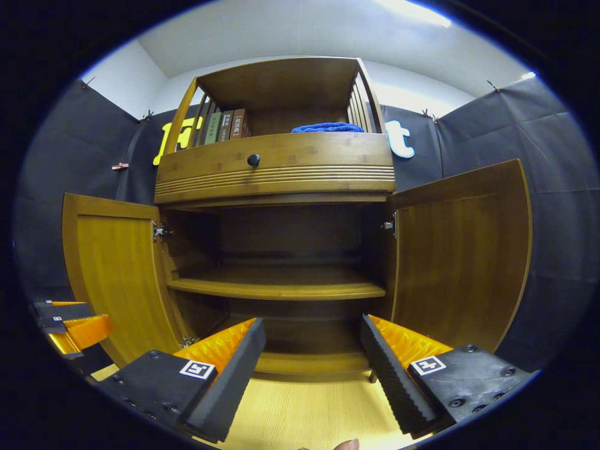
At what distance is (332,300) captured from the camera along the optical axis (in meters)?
0.806

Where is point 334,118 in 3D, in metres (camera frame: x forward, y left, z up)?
(0.798, -0.154, 0.562)

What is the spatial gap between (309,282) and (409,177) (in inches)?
34.74

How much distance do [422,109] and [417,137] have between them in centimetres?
36.9

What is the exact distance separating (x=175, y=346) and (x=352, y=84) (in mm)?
1184

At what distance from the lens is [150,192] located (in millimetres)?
852

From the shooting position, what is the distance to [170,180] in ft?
1.318

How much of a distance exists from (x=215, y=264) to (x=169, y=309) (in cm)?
34.2

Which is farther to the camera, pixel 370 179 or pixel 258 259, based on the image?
pixel 258 259

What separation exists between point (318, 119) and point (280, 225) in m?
0.575

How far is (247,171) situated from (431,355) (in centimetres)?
42.6

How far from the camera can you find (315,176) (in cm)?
38.5

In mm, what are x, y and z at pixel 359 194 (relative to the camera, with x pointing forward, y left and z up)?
(388, -120, 70)

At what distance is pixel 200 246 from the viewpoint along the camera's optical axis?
64.3 centimetres

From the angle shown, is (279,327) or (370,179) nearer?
(370,179)

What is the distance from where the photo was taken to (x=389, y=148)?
1.237 feet

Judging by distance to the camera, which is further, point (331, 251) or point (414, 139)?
point (414, 139)

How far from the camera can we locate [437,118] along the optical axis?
1.001 meters

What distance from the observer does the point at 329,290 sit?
439 mm

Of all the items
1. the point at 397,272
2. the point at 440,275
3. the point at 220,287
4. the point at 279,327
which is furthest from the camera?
the point at 279,327

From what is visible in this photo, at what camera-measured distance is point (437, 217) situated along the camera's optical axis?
0.766ft

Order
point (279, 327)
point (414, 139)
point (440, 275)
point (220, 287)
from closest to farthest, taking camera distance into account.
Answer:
point (440, 275), point (220, 287), point (279, 327), point (414, 139)

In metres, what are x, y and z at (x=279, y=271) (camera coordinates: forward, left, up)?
(0.646, 0.068, -0.175)
